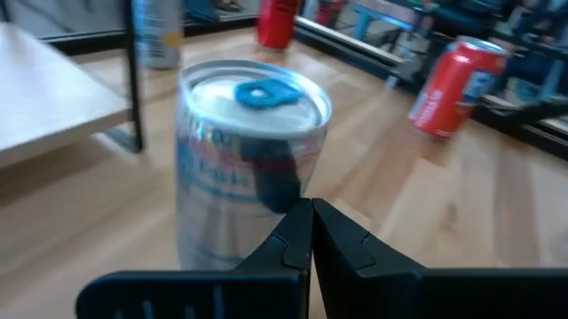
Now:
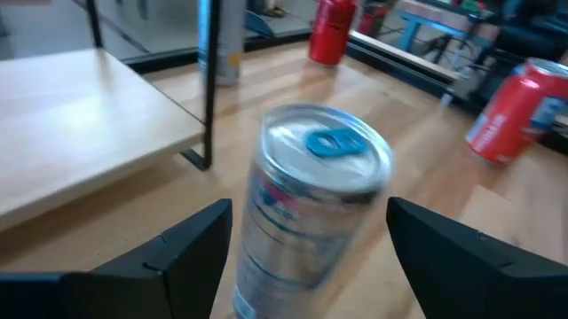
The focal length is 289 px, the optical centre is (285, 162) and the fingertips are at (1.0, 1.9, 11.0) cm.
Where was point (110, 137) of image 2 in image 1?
[21, 113]
